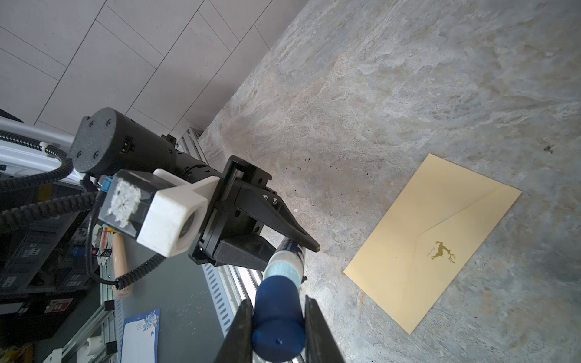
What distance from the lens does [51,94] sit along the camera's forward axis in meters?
0.49

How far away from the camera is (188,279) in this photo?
50.4cm

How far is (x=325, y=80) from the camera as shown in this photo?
46.0 centimetres

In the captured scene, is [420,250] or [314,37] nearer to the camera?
[420,250]

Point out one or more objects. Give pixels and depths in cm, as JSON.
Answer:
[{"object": "envelope", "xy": [440, 239], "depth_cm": 28.2}]

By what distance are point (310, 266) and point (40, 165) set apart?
0.40 metres

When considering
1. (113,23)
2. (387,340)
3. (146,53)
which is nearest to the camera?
(387,340)

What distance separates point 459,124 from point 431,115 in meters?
0.04

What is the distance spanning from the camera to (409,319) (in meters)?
0.28

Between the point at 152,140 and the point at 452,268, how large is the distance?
1.255ft

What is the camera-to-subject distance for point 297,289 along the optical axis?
10.6 cm

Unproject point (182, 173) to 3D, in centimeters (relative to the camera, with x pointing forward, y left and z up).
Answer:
(22.9, 10.9, 2.4)

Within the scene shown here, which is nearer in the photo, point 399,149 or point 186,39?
point 399,149

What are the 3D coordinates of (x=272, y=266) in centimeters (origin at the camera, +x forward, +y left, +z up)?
(12.0, 0.4, -3.9)

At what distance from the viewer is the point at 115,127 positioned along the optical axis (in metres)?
0.17

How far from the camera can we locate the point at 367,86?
40.3cm

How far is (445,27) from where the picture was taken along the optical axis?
35.6 cm

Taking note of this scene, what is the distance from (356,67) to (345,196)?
0.26m
